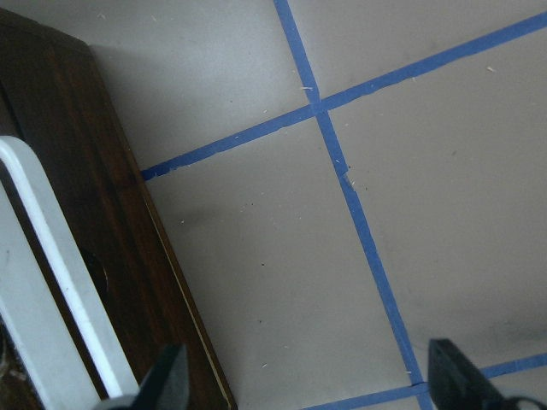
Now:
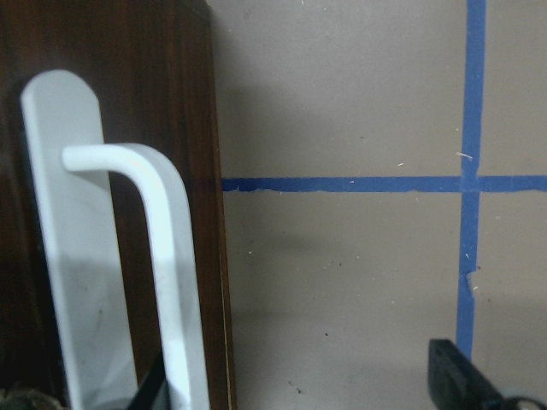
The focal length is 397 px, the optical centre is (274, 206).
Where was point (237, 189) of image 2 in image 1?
[155, 175]
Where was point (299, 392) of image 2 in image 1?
[260, 322]
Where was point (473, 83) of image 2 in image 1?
[291, 34]
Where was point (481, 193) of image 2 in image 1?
[328, 111]
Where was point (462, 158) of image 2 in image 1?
[306, 90]
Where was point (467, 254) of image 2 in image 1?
[337, 160]
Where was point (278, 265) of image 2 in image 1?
[206, 223]
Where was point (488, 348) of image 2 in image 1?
[380, 226]
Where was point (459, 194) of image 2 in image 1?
[314, 117]
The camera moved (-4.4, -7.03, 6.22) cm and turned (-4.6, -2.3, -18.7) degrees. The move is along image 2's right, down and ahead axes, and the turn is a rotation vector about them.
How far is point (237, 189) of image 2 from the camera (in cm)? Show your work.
Match in image 1: (155, 175)
Lens distortion: small
With the camera's turn undone = (155, 175) rotated by (4.6, 2.3, 18.7) degrees = (192, 109)
Parallax in y = 109 - 189 = -80 px
Pixels from centre = 109 - 206 = -97 px
Depth = (focal length * move down - pixels from centre * move ahead) / parallax = (397 * (-7.03) - (-97) * 6.22) / (-80) = (-2790.91 - (-603.34)) / (-80) = -2187.57 / (-80) = 27.3 cm
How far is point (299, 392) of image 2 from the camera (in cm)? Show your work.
Match in image 1: (260, 322)
Lens distortion: small
With the camera's turn undone = (260, 322) rotated by (4.6, 2.3, 18.7) degrees = (245, 281)
Parallax in y = 281 - 392 = -111 px
Pixels from centre = 281 - 206 = 75 px
Depth = (focal length * move down - pixels from centre * move ahead) / parallax = (397 * (-7.03) - 75 * 6.22) / (-111) = (-2790.91 - 466.5) / (-111) = -3257.41 / (-111) = 29.3 cm
